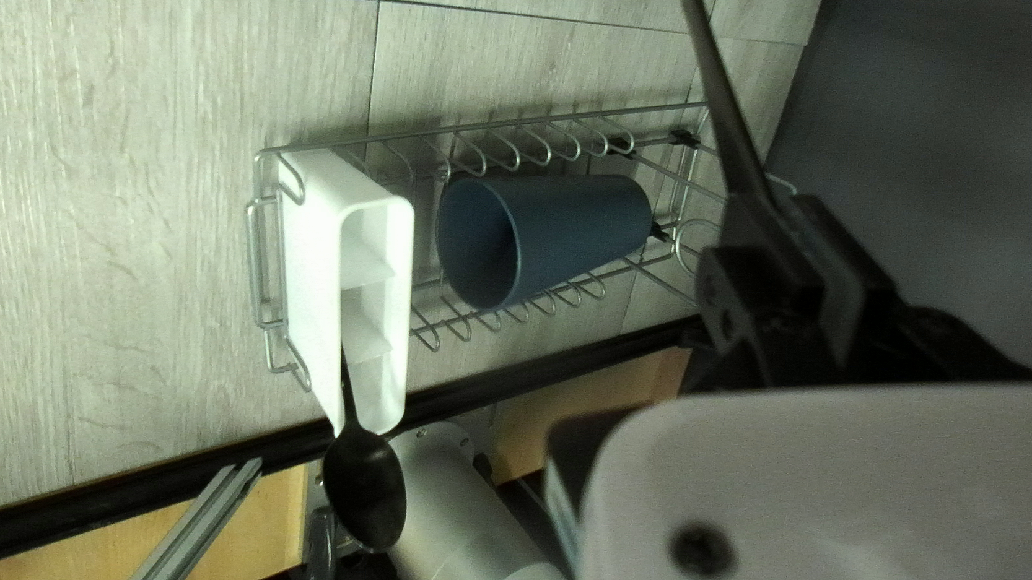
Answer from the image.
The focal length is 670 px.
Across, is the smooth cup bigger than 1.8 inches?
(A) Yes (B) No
A
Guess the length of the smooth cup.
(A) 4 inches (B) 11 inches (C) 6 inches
C
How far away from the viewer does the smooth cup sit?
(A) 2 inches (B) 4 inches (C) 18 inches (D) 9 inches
C
